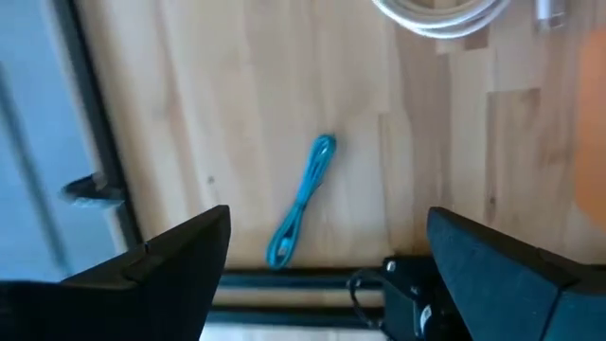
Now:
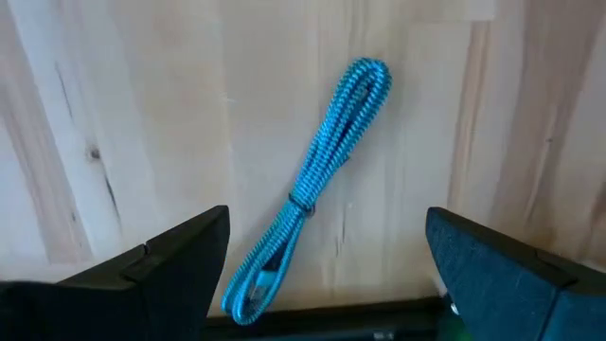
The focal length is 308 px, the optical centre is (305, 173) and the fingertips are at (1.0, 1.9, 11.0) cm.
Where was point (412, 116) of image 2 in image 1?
[354, 158]
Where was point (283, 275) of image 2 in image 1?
[295, 241]
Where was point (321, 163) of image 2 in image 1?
[306, 183]
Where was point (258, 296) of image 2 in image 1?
[283, 252]
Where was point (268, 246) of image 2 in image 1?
[285, 225]
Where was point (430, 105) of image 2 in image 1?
[363, 153]
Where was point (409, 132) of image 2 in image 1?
[354, 166]
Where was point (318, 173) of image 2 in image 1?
[305, 188]
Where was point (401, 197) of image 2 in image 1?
[357, 201]
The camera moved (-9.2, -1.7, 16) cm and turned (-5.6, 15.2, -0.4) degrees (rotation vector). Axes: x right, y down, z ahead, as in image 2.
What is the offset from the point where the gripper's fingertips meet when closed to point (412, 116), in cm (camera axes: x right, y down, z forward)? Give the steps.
In image 1: (354, 158)
Lens distortion: small
With the camera's turn undone = (354, 158) rotated by (5.6, -15.2, 0.4) degrees = (272, 128)
Shift in x = 272 − 412 = -140 px
Pixels from centre = 272 − 305 = -33 px
Depth = (focal length × move right − pixels from centre × move ahead) / shift = (308 × (-9.2) − (-33) × 16) / (-140) = (-2833.6 − (-528)) / (-140) = -2305.6 / (-140) = 16.5 cm
Right of the camera = (x − centre x) × depth / focal length = (412 − 305) × 16.5 / 308 = 5.7 cm
Down from the camera = (y − centre y) × depth / focal length = (116 − 173) × 16.5 / 308 = -3.1 cm
From the fingertips = (right, down, depth) − fingertips = (5.7, -3.1, 16.5) − (1.0, 1.9, 11.0) = (4.7, -5.0, 5.5) cm
Would closing now pinch that exact spot? no
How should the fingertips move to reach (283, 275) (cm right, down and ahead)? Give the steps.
In image 1: (295, 241)
Lens distortion: small
With the camera's turn undone = (295, 241) rotated by (5.6, -15.2, 0.4) degrees = (211, 212)
Shift in x = 211 − 283 = -72 px
Pixels from centre = 211 − 305 = -94 px
Depth = (focal length × move right − pixels from centre × move ahead) / shift = (308 × (-9.2) − (-94) × 16) / (-72) = (-2833.6 − (-1504)) / (-72) = -1329.6 / (-72) = 18.5 cm
Right of the camera = (x − centre x) × depth / focal length = (283 − 305) × 18.5 / 308 = -1.3 cm
Down from the camera = (y − centre y) × depth / focal length = (275 − 173) × 18.5 / 308 = 6.1 cm
From the fingertips = (right, down, depth) − fingertips = (-1.3, 6.1, 18.5) − (1.0, 1.9, 11.0) = (-2.3, 4.2, 7.5) cm
Would closing now pinch that exact spot? no
